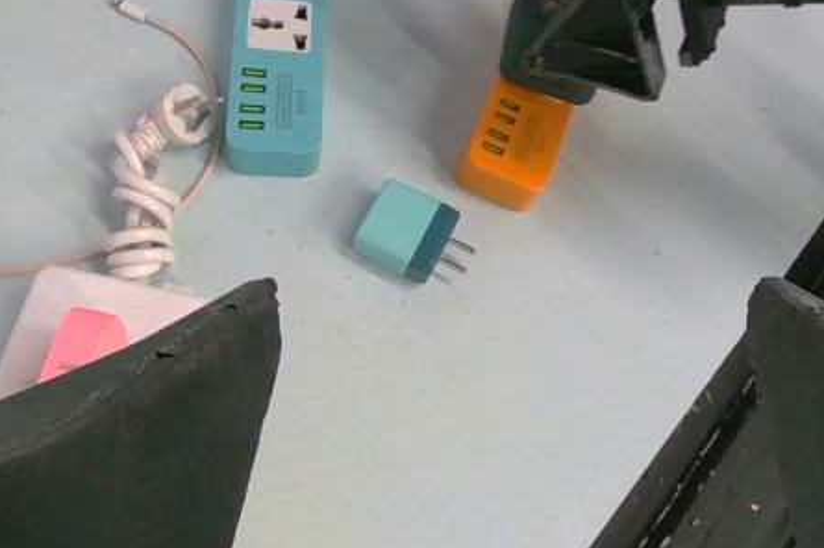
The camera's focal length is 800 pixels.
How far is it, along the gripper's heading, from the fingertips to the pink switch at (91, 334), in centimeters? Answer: 7.5
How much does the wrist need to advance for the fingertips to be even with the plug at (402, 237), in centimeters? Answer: 17.1
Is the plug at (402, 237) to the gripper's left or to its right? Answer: left
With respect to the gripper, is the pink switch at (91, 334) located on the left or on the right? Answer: left
